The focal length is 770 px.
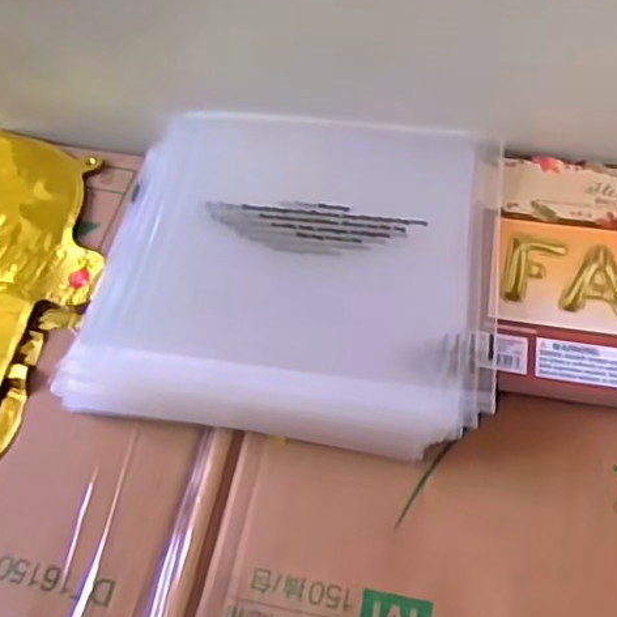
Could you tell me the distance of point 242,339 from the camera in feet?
1.445

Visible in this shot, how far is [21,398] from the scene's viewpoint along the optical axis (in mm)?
452

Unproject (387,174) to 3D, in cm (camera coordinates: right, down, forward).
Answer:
(5.0, -8.6, 49.0)

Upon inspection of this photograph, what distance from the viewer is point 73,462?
1.401 feet

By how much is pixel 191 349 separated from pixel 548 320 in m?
0.200

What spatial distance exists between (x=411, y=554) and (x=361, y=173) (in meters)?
0.234

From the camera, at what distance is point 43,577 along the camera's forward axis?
1.301ft

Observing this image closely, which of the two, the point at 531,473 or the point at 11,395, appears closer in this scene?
the point at 531,473

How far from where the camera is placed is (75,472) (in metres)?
0.424

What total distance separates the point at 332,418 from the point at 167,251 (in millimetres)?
144

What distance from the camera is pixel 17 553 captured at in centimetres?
40.2

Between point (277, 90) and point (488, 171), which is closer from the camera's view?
point (488, 171)

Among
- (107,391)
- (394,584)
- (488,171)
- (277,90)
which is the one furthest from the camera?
(277,90)

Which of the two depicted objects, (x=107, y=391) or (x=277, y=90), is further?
(x=277, y=90)

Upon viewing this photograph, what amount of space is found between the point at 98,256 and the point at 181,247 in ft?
0.227

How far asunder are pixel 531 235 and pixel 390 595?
8.74 inches

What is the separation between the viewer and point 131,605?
386mm

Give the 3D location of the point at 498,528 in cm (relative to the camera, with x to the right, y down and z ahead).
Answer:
(9.6, 11.1, 39.3)

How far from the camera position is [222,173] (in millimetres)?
495

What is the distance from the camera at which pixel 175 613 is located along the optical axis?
38.2 cm

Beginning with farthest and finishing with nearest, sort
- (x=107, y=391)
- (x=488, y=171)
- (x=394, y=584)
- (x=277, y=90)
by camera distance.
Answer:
(x=277, y=90), (x=488, y=171), (x=107, y=391), (x=394, y=584)

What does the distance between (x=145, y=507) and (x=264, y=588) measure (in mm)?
78

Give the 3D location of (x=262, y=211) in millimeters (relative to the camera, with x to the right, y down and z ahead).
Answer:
(-30, -62, 484)
